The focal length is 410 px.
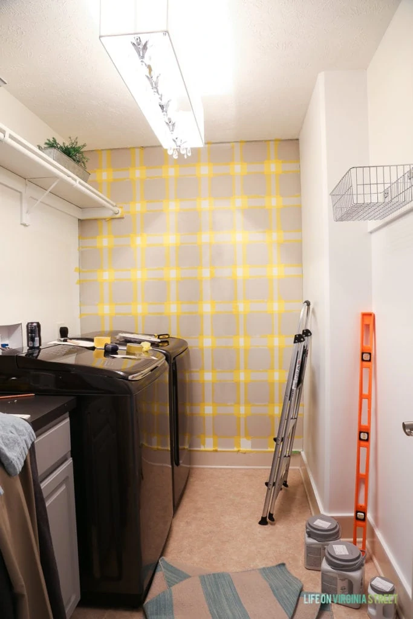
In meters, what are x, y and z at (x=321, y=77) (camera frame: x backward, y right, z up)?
(-2.23, 0.63, 1.27)

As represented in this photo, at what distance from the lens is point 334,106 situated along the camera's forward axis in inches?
85.9

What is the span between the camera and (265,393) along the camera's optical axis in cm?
315

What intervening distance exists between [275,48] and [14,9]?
1.17 m

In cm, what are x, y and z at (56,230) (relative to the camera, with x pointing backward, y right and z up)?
(-284, -104, 55)

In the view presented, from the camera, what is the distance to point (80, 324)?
3.26 m

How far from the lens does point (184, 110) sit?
2172 millimetres

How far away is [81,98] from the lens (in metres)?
2.42

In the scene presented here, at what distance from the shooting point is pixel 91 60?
204 centimetres

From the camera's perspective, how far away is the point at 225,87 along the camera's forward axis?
92.2 inches

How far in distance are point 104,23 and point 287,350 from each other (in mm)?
2348

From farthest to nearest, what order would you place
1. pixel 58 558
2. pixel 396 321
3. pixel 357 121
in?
pixel 357 121 → pixel 396 321 → pixel 58 558

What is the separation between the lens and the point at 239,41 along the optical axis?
6.33 feet

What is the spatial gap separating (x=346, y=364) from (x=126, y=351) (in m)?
1.16

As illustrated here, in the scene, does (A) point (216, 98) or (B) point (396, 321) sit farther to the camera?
(A) point (216, 98)

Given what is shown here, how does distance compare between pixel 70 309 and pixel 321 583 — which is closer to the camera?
pixel 321 583

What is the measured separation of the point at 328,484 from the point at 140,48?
2.22 meters

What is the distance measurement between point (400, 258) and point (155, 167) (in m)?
2.11

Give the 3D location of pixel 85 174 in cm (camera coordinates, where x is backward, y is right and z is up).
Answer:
(-263, -78, 87)

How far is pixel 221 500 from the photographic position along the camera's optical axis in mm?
2684

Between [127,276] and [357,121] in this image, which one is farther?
[127,276]

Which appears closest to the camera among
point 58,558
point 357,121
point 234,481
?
point 58,558

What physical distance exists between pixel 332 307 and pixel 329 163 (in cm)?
77
